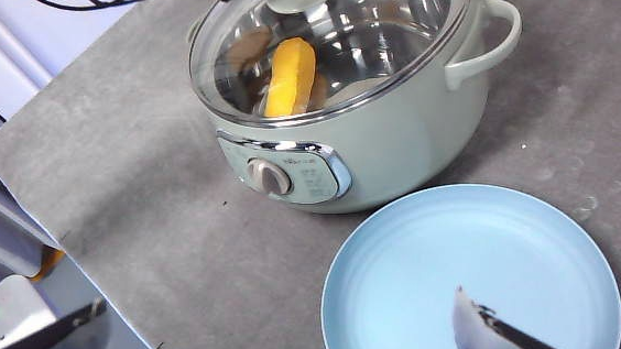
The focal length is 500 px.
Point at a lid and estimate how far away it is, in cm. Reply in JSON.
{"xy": [333, 32], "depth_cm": 50.0}
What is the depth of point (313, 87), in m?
0.492
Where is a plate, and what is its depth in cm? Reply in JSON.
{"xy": [410, 305], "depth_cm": 38.4}
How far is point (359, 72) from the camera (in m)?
0.516
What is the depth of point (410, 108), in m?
0.354
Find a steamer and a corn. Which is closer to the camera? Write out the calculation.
Steamer: pixel (366, 120), depth ~ 35.0 cm
Corn: pixel (289, 77), depth ~ 47.0 cm
Depths: 35.0 < 47.0
Answer: steamer
